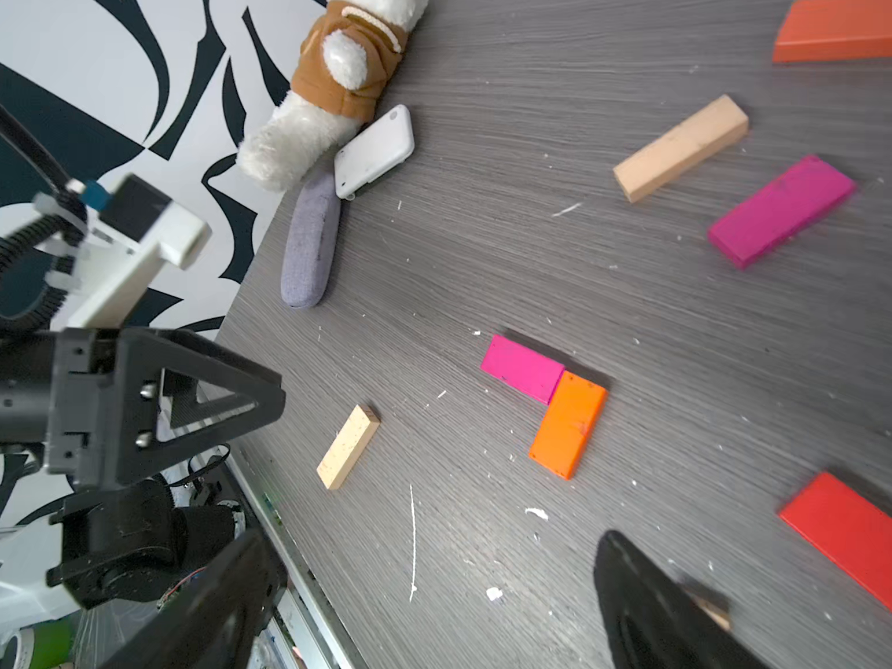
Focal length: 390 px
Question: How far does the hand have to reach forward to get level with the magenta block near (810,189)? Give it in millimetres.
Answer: 159 mm

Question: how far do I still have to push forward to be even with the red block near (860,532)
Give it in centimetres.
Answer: 5.5 cm

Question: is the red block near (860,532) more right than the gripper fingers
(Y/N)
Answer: Y

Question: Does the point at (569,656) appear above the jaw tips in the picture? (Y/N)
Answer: N

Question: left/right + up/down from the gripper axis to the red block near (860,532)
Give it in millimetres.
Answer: 187 mm right; 65 mm down

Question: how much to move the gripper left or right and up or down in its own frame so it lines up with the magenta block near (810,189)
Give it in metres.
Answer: 0.202 m right; 0.056 m up

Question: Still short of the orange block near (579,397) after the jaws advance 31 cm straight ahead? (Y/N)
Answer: N

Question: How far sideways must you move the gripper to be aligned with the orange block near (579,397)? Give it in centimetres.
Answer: 9.1 cm right

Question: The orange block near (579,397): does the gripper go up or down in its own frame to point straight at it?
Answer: down

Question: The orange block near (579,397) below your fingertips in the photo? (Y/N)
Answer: N

